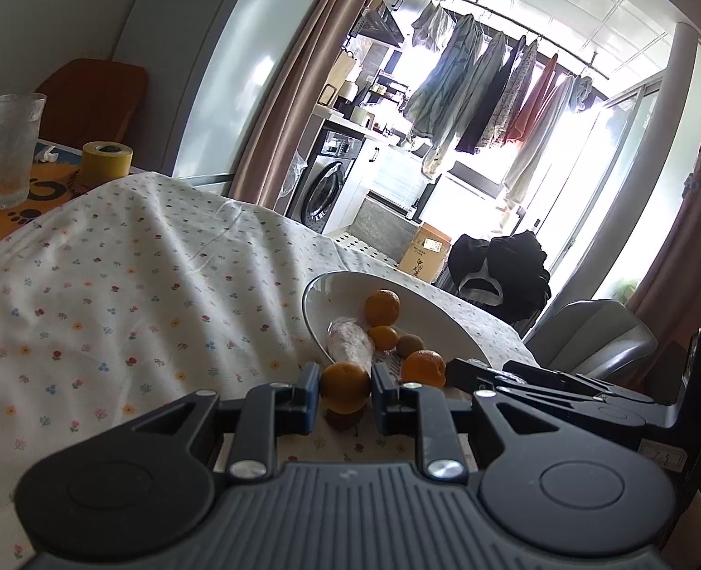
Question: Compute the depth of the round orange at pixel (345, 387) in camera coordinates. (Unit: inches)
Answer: 5.2

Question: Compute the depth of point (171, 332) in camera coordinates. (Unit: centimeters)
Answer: 22.3

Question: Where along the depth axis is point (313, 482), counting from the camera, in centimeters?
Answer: 5.5

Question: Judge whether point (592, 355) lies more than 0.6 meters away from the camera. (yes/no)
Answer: Yes.

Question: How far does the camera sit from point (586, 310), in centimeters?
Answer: 94.2

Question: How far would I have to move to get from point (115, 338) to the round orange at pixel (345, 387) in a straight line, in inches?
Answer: 6.7

